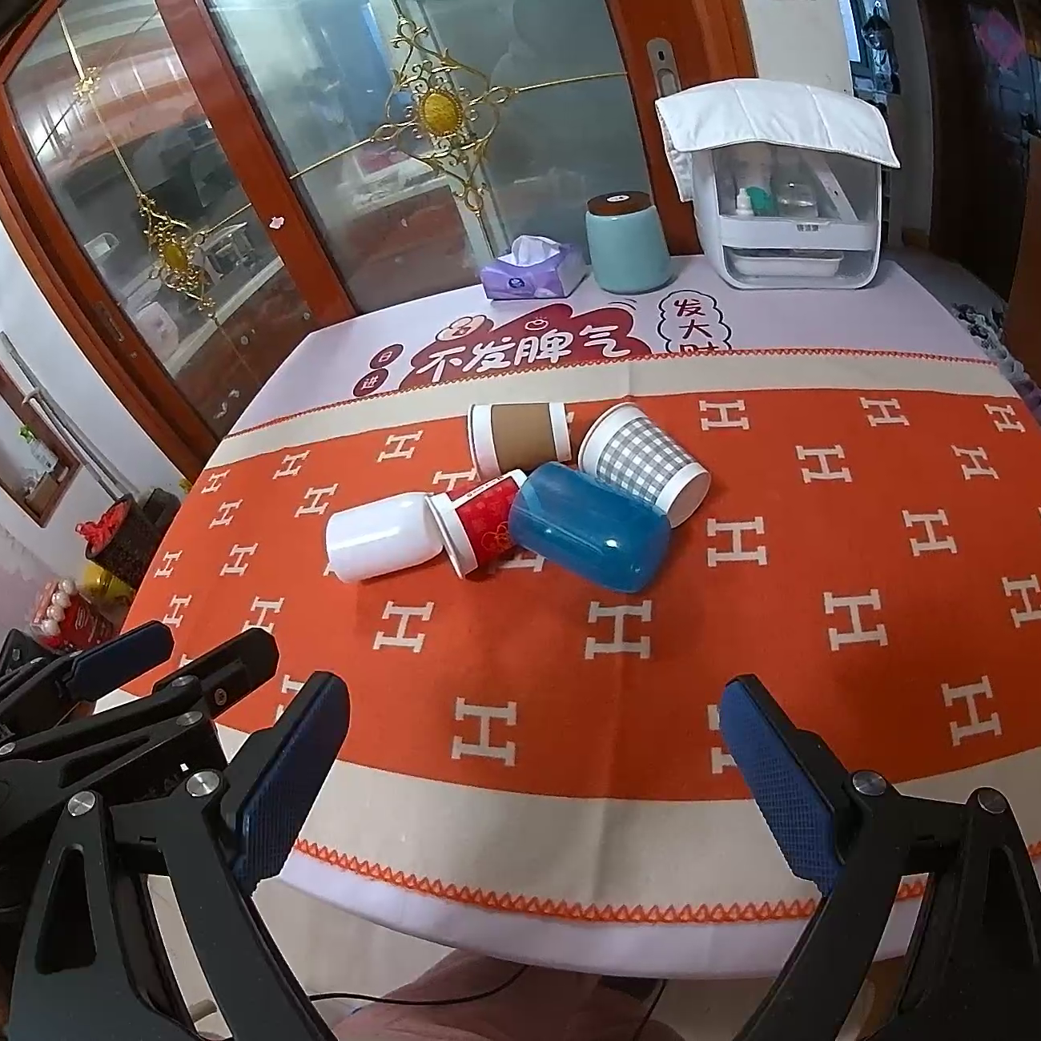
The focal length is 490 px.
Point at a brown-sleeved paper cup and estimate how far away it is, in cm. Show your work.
Pixel: (506, 435)
Opposite edges: (470, 443), (569, 432)
Apparent span = √((569 − 470)² + (443 − 432)²) = 100 px
Actual span ≈ 8.6 cm
Distance = focal length × actual span ÷ apparent span = 490 × 8.6 ÷ 100 = 42.1 cm
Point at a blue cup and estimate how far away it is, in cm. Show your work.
Pixel: (568, 518)
Opposite edges: (517, 495), (661, 562)
Apparent span = √((661 − 517)² + (562 − 495)²) = 159 px
Actual span ≈ 11.5 cm
Distance = focal length × actual span ÷ apparent span = 490 × 11.5 ÷ 159 = 35.4 cm
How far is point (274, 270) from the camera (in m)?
1.65
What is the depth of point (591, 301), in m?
0.64
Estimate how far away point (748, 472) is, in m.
0.40
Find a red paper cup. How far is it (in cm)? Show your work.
Pixel: (471, 518)
Opposite edges: (476, 488), (501, 555)
Apparent span = √((501 − 476)² + (555 − 488)²) = 72 px
Actual span ≈ 5.6 cm
Distance = focal length × actual span ÷ apparent span = 490 × 5.6 ÷ 72 = 38.1 cm
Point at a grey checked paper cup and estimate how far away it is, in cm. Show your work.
Pixel: (626, 449)
Opposite edges: (591, 427), (704, 497)
Apparent span = √((704 − 591)² + (497 − 427)²) = 133 px
Actual span ≈ 10.4 cm
Distance = focal length × actual span ÷ apparent span = 490 × 10.4 ÷ 133 = 38.3 cm
